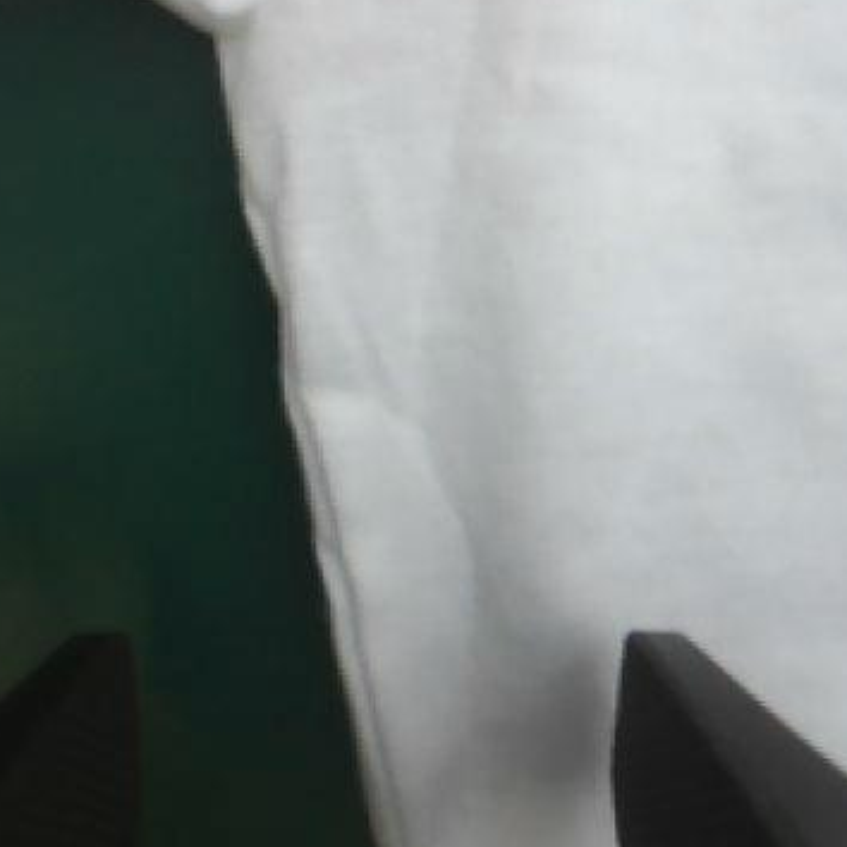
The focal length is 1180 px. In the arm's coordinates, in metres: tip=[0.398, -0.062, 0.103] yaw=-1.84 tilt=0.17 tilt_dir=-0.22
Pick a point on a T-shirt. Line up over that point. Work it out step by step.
T-shirt: at (699, 226)
Where the gripper would land: (387, 647)
Error right in the image ≈ 0.035 m
Error up in the image ≈ 0.048 m
Image right, in the arm's axes = (cos(yaw), sin(yaw)) = (cos(-1.84), sin(-1.84)) = (-0.266, -0.964)
Image up, in the arm's axes = (-sin(yaw), cos(yaw)) = (0.964, -0.266)
Move = error right × image right + error up × image up = 0.035 × (-0.266, -0.964) + 0.048 × (0.964, -0.266) = (0.037, -0.047) m
New position = tip + move = (0.398, -0.062) + (0.037, -0.047) = (0.435, -0.109) m
Distance to move = √(0.037² + (-0.047)²) = 0.060 m
Lined up before moving (within 0.02 m)? 0.060 ≥ 0.02, so no
